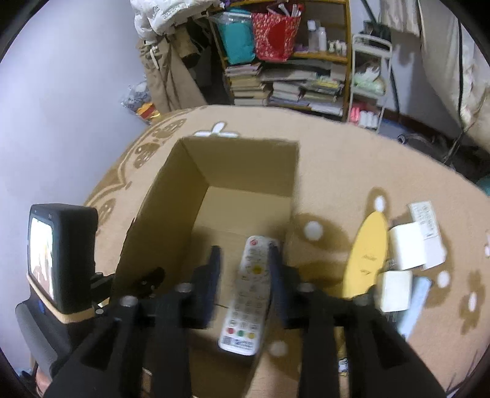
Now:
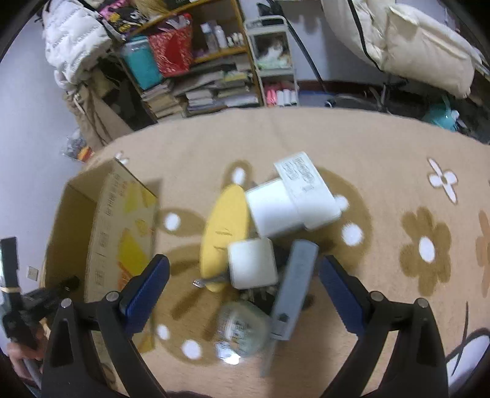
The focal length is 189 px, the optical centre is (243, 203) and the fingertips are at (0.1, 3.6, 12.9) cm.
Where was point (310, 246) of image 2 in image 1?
[429, 284]
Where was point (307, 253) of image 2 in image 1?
[425, 289]
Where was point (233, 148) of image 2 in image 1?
[371, 171]
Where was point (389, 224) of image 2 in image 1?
[461, 277]
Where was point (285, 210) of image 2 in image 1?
[419, 250]
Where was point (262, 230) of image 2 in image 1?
[404, 264]
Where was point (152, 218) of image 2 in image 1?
[287, 219]
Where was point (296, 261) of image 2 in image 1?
[420, 294]
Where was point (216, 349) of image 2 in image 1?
[338, 365]
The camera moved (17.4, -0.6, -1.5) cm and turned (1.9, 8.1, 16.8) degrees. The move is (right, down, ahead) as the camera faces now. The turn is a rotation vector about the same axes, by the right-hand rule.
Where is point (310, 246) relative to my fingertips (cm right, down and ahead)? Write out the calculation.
Same point in image 1: (429, 284)
Lens distortion: too large to triangulate
Depth by eye ≈ 18.7 cm
Right of the camera ≈ 7.1 cm
Down from the camera ≈ 4.6 cm
From the fingertips = (right, down, depth) - fingertips = (7.1, 4.6, 18.7) - (0.1, 3.6, 12.9) = (7.0, 1.0, 5.8) cm
Between the fingers? no
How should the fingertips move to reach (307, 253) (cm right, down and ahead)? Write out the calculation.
Same point in image 1: (425, 289)
Lens distortion: too large to triangulate
Depth by eye ≈ 18.5 cm
Right of the camera ≈ 6.7 cm
Down from the camera ≈ 5.3 cm
From the fingertips = (right, down, depth) - fingertips = (6.7, 5.3, 18.5) - (0.1, 3.6, 12.9) = (6.6, 1.7, 5.6) cm
Between the fingers? no
